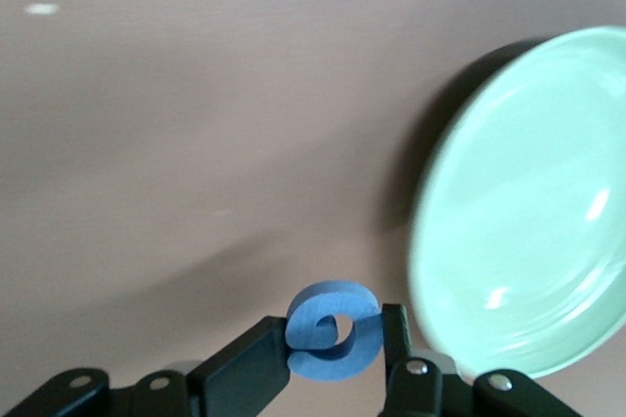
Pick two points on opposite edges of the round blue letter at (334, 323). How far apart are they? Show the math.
Actual size ≈ 3.1 cm
Edges: (334, 281), (334, 380)
Size in pixels = 380 - 281 = 99 px
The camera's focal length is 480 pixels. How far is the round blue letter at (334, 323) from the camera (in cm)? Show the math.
Depth = focal length · actual size / size in pixels = 480 · 3.1 / 99 = 15.0 cm
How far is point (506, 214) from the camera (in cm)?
26.1
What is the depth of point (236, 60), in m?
0.19
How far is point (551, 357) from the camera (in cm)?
28.3
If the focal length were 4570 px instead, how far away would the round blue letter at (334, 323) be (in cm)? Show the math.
Depth = focal length · actual size / size in pixels = 4570 · 3.1 / 99 = 143.1 cm
